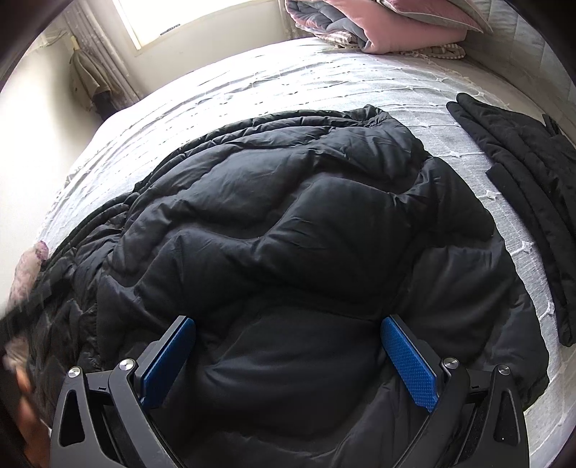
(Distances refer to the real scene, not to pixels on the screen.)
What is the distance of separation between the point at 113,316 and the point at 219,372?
0.291 feet

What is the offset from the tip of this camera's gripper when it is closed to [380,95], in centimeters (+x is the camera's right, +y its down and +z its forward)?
(15.8, -31.1, 16.0)

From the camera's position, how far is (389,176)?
12.7cm

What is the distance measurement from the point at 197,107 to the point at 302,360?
0.597 metres

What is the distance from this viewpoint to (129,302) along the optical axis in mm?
115

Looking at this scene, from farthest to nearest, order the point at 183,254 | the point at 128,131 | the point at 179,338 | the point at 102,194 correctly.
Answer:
the point at 128,131 > the point at 102,194 > the point at 183,254 > the point at 179,338

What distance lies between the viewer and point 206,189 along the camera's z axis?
13.5 cm

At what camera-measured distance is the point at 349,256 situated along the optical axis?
106mm

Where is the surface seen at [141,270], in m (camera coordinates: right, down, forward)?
(-0.101, 0.011, 0.128)

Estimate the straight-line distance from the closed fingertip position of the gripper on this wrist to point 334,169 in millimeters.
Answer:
95

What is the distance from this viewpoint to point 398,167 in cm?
12.6

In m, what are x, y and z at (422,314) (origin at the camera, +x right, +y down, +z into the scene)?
(0.074, 0.033, 0.104)

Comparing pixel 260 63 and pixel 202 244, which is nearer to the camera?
pixel 202 244

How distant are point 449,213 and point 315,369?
4.75 inches

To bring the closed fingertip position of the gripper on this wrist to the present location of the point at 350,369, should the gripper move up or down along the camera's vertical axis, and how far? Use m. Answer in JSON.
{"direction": "down", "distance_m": 0.021}

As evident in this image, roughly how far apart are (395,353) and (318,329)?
41mm

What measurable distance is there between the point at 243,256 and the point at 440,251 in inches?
4.38

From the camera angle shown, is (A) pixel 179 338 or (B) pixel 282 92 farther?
(B) pixel 282 92

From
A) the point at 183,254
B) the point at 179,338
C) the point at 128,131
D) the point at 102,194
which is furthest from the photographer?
the point at 128,131

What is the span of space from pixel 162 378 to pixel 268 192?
0.369 ft

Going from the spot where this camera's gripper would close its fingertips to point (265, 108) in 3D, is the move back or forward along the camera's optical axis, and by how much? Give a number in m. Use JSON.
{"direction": "forward", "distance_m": 0.217}

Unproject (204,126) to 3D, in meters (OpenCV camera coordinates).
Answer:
(-0.164, -0.249, 0.360)

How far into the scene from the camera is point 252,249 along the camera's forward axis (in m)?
0.110

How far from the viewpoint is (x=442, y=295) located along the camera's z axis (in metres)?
0.100

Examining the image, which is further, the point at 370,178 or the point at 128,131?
the point at 128,131

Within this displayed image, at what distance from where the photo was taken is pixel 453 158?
0.190 metres

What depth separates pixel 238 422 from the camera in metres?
0.093
